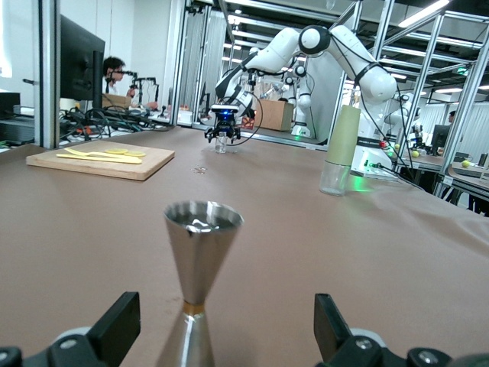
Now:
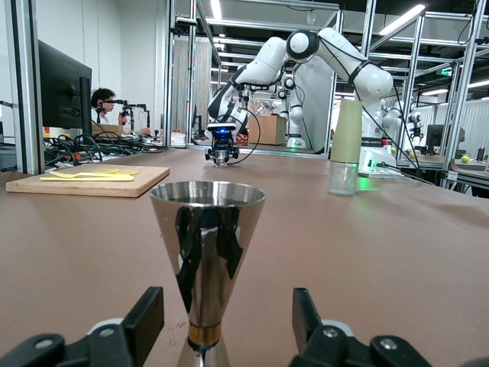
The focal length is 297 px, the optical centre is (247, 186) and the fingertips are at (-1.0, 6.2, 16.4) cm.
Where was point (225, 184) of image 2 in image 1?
[216, 207]
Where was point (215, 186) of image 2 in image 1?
[209, 206]
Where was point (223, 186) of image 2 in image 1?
[215, 208]
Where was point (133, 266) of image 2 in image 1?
[139, 247]
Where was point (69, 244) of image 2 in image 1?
[86, 222]
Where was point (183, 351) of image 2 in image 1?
[177, 318]
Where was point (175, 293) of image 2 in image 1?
[172, 274]
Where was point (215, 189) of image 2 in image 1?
[208, 208]
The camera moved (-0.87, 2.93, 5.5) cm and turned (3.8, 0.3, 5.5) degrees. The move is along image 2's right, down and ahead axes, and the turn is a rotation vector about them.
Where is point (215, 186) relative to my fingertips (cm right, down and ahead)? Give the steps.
In image 1: (209, 206)
Lens distortion: small
Without the rotation = (209, 206) rotated by (-3.8, -0.3, -5.5) degrees = (210, 230)
Disparity in y = 230 − 186 = 44 px
Pixels from centre = 230 − 186 = 44 px
Depth = (focal length × move down − pixels from centre × move ahead) ÷ disparity = (297 × 2.93 − 44 × 5.5) ÷ 44 = (870.21 − 242) ÷ 44 = 628.21 ÷ 44 = 14.3 cm
Right of the camera = (x − centre x) × depth ÷ focal length = (215 − 247) × 14.3 ÷ 297 = -1.5 cm
Down from the camera = (y − centre y) × depth ÷ focal length = (186 − 186) × 14.3 ÷ 297 = 0.0 cm
Offset = (right, down, depth) − fingertips = (-1.5, 0.0, 14.3) − (-1.0, 6.2, 16.4) = (-0.5, -6.2, -2.1) cm
Between the fingers? no
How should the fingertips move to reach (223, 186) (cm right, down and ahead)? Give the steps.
In image 1: (215, 208)
Lens distortion: small
Without the rotation = (215, 208) rotated by (-3.8, -0.3, -5.5) degrees = (216, 231)
Disparity in y = 231 − 186 = 45 px
Pixels from centre = 231 − 186 = 45 px
Depth = (focal length × move down − pixels from centre × move ahead) ÷ disparity = (297 × 2.93 − 45 × 5.5) ÷ 45 = (870.21 − 247.5) ÷ 45 = 622.71 ÷ 45 = 13.8 cm
Right of the camera = (x − centre x) × depth ÷ focal length = (223 − 247) × 13.8 ÷ 297 = -1.1 cm
Down from the camera = (y − centre y) × depth ÷ focal length = (186 − 186) × 13.8 ÷ 297 = 0.0 cm
Offset = (right, down, depth) − fingertips = (-1.1, 0.0, 13.8) − (-1.0, 6.2, 16.4) = (-0.1, -6.2, -2.6) cm
Between the fingers? no
